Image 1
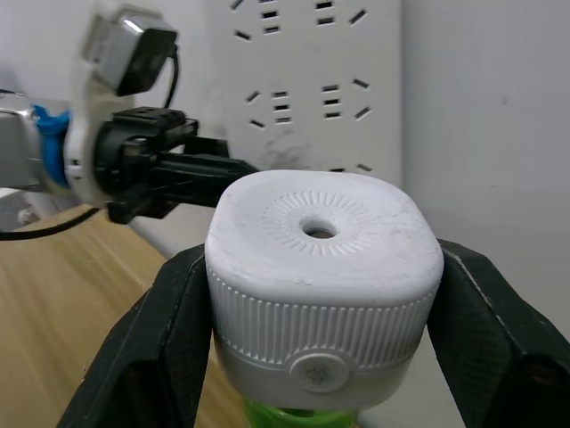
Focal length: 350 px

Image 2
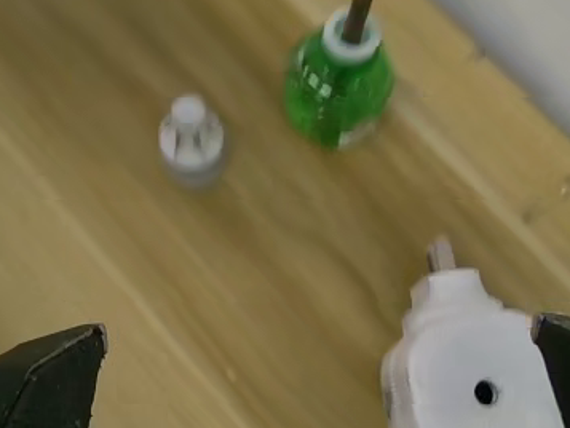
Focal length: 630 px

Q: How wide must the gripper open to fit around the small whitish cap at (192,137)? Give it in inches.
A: 1.1
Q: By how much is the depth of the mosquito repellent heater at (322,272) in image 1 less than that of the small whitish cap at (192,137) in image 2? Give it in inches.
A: 6.9
